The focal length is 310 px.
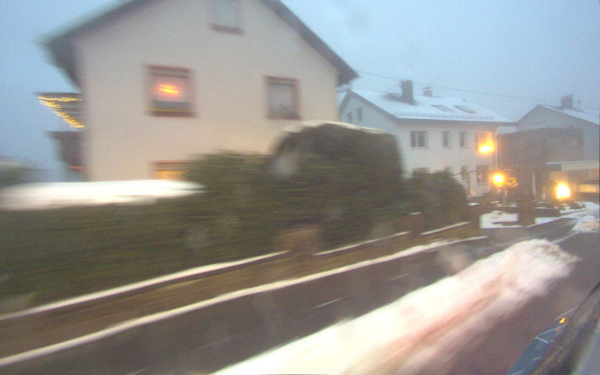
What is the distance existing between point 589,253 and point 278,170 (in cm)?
715

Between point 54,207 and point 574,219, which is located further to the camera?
point 574,219

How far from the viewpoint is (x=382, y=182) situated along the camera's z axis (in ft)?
19.6

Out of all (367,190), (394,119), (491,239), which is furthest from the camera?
(394,119)

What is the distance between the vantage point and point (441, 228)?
7.59m

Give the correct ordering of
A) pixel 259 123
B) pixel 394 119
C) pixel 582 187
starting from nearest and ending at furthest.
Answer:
1. pixel 259 123
2. pixel 394 119
3. pixel 582 187

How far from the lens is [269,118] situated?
34.2 ft

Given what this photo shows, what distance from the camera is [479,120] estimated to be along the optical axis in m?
25.9

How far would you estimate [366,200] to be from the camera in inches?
224

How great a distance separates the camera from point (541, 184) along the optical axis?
25.2 meters

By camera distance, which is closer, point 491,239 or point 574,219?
point 491,239

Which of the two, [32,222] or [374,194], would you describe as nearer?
[32,222]

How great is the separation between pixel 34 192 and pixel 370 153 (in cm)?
491

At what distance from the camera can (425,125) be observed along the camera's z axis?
79.8 ft

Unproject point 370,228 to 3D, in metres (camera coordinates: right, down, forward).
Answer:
(1.40, 0.80, 5.82)

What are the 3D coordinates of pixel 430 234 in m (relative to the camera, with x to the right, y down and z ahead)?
(3.15, 1.14, 7.26)

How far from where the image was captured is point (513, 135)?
26.2 metres

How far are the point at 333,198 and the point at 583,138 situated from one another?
103 feet

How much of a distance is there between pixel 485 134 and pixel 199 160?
2794 cm

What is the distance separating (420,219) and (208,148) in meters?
6.36

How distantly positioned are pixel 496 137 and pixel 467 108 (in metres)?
3.49

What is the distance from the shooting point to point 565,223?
11.9 metres

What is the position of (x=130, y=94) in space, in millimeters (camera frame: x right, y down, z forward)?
(-1776, -920, 3321)
